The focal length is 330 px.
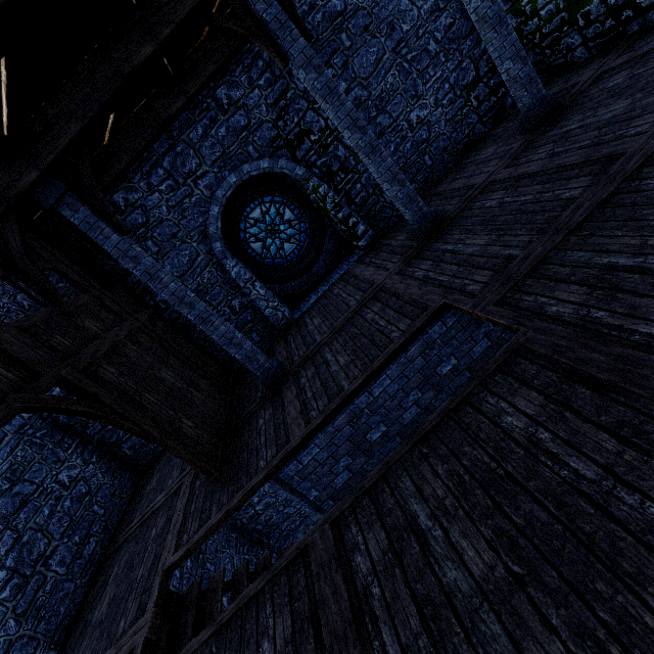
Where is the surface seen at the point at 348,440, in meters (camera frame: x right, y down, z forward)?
(0.34, 1.76, 5.04)

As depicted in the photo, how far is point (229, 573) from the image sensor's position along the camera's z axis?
31.8 feet

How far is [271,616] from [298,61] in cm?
776

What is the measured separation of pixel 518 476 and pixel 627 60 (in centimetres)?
816

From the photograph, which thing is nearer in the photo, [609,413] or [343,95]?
[609,413]

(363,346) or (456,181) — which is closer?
(363,346)

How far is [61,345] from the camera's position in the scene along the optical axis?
5.12m

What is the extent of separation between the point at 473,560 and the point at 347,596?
3.73 feet

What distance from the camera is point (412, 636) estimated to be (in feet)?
7.36

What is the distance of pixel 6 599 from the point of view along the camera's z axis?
18.9ft

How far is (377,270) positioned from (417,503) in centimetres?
558

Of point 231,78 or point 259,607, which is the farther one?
point 231,78

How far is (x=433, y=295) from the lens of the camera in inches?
201

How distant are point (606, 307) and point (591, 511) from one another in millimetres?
1812

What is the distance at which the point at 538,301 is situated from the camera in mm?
3537

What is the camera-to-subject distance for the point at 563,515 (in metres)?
2.12

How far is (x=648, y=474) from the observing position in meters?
1.97

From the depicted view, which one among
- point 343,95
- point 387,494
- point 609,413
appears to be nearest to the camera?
point 609,413

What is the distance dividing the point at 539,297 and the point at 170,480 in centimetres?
840

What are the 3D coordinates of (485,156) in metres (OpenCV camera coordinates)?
(3.85, -4.12, 7.92)

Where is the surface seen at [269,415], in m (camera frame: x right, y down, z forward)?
(-1.13, 1.74, 6.43)

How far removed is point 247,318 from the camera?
30.9ft

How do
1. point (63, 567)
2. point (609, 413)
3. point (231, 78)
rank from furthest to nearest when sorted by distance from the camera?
point (231, 78) → point (63, 567) → point (609, 413)
